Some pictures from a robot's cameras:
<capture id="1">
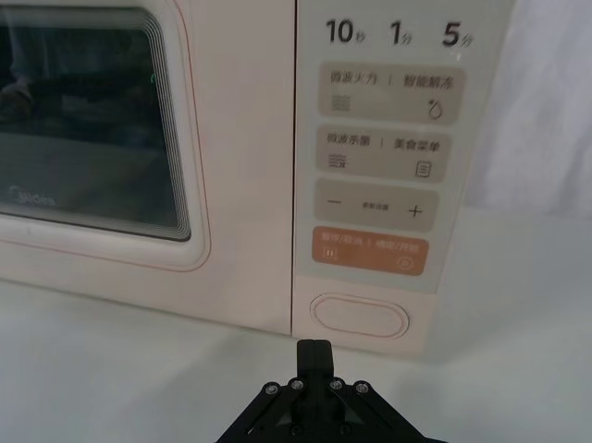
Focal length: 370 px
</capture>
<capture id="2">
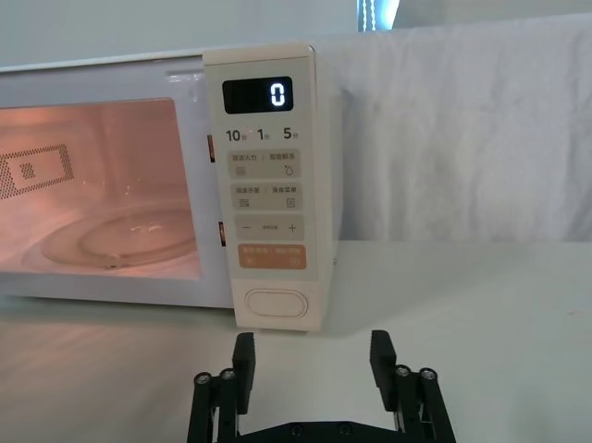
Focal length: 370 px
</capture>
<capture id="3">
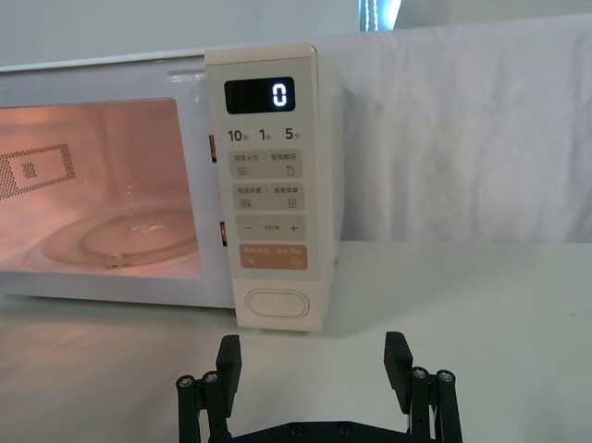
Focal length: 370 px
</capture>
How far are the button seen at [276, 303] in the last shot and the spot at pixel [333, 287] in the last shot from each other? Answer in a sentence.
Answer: I get 4.8 inches.
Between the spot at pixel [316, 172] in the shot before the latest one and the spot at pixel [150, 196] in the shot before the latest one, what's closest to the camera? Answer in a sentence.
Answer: The spot at pixel [316, 172] in the shot before the latest one sits closer.
